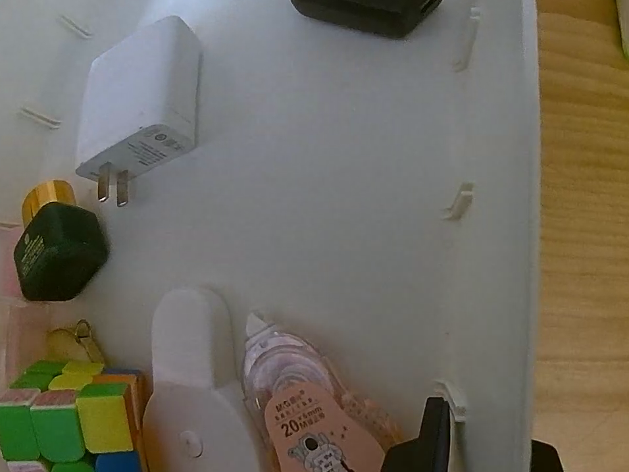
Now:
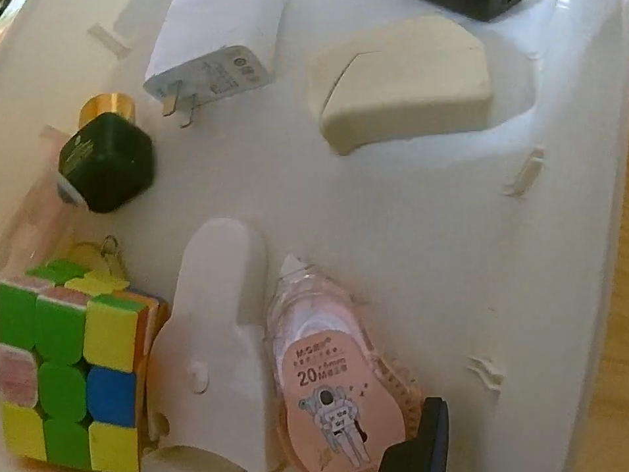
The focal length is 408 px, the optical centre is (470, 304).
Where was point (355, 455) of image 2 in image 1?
out of view
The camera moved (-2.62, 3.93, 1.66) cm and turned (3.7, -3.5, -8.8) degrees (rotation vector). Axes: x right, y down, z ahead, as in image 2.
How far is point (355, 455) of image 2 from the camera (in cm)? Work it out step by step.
Same point in image 1: out of view, so can't triangulate
Depth ≈ 11.7 cm
